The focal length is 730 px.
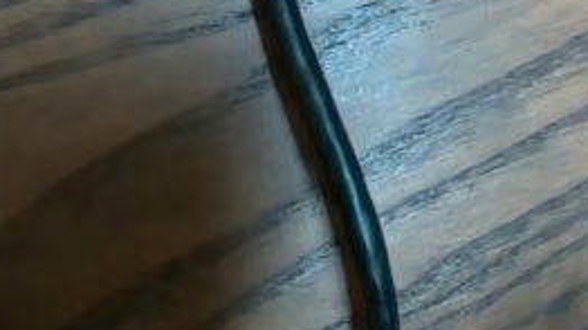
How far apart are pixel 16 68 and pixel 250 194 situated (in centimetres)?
3.7

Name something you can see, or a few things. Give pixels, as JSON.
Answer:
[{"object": "cable", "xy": [333, 149]}]

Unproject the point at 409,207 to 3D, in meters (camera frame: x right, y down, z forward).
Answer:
(0.018, 0.006, 0.111)

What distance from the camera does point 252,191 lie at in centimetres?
10.8

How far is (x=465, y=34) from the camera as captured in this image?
0.110 meters

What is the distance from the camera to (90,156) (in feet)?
0.343

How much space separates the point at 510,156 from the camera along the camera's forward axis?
0.113 metres

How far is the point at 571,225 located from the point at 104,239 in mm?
71

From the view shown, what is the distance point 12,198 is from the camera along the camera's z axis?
0.104m

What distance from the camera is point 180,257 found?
4.22 inches

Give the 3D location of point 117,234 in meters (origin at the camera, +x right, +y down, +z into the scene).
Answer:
(-0.025, 0.009, 0.106)

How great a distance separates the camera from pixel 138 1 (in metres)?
0.104

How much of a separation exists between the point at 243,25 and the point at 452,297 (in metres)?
0.052

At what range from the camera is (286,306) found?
0.361 feet
